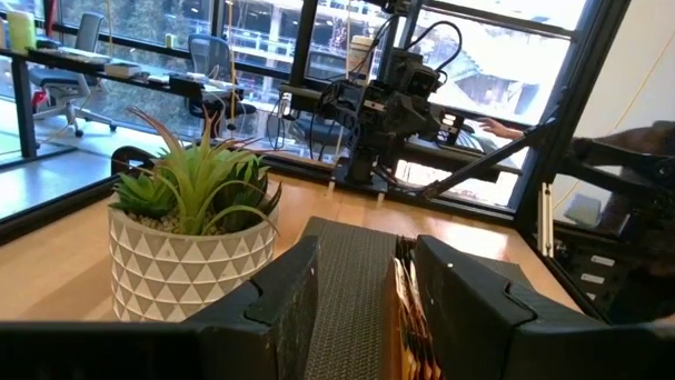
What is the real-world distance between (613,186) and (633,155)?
7.1 cm

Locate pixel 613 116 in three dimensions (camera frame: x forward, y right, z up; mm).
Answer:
(2841, 2200, 591)

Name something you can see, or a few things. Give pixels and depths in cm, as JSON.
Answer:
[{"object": "pot", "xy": [191, 259], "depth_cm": 26.3}]

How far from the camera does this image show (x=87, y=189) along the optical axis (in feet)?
1.669

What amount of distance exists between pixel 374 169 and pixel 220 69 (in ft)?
9.409

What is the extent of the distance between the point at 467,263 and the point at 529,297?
0.017 meters

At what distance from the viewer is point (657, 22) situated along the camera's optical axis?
8.647 feet

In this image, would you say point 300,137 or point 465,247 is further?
point 300,137

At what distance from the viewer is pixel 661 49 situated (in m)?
2.673

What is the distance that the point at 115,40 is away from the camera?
3.361 meters

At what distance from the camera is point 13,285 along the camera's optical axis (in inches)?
13.12

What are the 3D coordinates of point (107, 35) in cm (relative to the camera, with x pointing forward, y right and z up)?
(336.9, -217.5, 146.7)

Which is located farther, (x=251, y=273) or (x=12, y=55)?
(x=12, y=55)

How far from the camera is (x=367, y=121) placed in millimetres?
692

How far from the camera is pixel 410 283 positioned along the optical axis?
1.201 feet

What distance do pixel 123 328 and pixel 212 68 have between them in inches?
140.16

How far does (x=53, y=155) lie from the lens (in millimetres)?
3042

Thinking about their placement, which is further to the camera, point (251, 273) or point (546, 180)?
point (546, 180)
